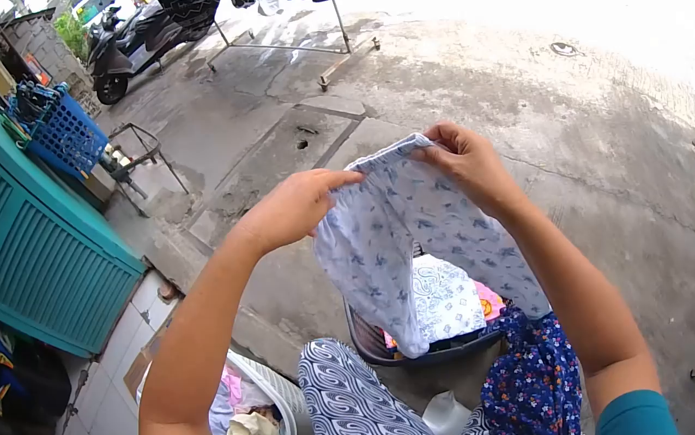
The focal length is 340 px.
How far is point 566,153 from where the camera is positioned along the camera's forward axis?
1.253 meters

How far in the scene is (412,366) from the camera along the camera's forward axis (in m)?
0.931

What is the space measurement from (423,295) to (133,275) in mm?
1352

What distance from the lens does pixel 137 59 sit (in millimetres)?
2967

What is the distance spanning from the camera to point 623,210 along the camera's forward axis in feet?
3.401

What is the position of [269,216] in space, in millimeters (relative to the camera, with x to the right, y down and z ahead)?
(-70, -1, 298)

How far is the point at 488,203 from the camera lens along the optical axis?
30.2 cm

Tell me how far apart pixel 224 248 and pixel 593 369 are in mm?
365

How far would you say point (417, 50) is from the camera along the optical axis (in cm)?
198.6

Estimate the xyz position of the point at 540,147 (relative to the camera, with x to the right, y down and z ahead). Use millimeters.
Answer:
(867, -329, 1320)

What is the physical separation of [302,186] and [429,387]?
85.6 centimetres

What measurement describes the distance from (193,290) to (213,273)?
2.5cm

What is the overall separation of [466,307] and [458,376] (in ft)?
0.956

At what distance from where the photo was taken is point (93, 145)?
4.486 ft

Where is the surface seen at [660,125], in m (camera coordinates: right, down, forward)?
(1.768, -0.562, 1.234)

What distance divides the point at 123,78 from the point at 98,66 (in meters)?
0.559

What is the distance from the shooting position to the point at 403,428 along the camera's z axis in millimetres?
467

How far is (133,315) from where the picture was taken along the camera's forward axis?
1.346m

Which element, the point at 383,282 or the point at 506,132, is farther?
the point at 506,132
